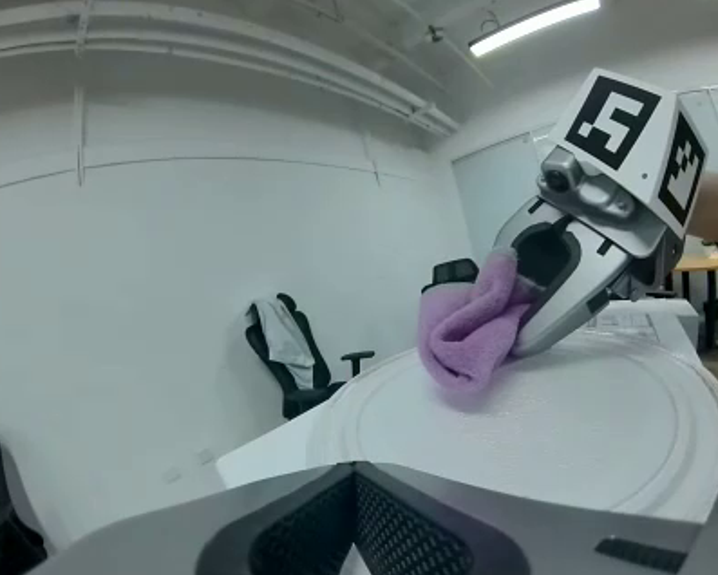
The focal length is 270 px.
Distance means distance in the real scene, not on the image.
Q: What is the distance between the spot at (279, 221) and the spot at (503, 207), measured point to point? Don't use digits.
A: two hundred seventy-one centimetres
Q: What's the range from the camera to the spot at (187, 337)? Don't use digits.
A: one hundred thirty-seven centimetres
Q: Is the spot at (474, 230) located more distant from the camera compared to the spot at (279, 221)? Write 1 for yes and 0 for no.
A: 1
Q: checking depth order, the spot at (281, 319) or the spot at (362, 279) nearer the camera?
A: the spot at (281, 319)
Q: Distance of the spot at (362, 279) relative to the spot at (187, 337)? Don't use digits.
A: one hundred forty-five centimetres
